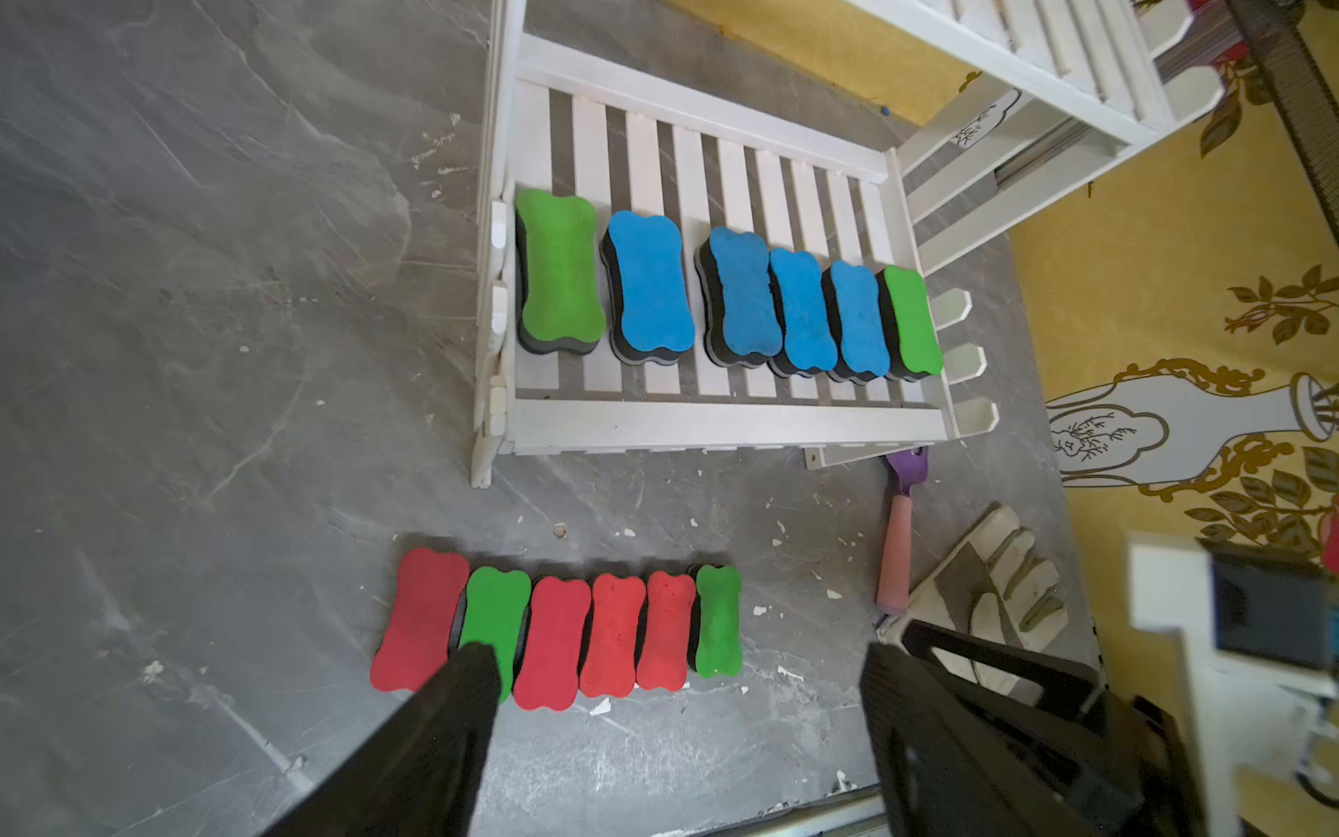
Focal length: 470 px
Prompt: More than 7.7 cm wide: is that true of the outermost red eraser located at [411, 655]?
Response: no

Prompt: Could you estimate how far the pink handle located at [895, 570] is from the camera in centimetres? Roughly is fine.
Response: About 43 cm.

